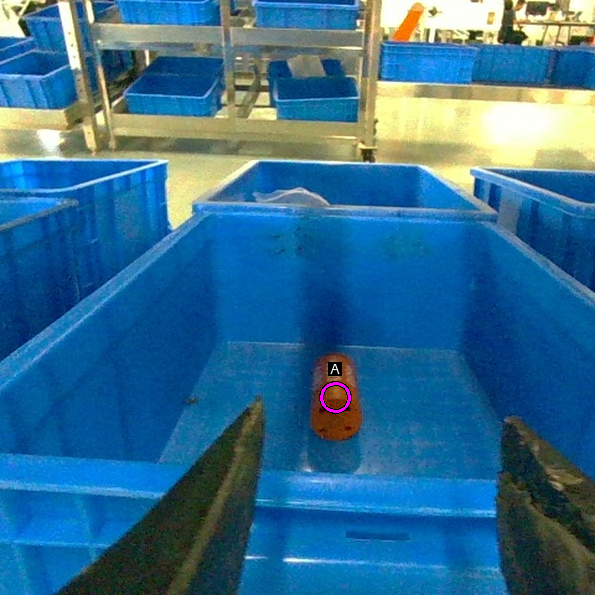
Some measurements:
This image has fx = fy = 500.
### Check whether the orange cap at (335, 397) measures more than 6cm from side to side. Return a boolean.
False

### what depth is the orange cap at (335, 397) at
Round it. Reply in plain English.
Approximately 42cm.

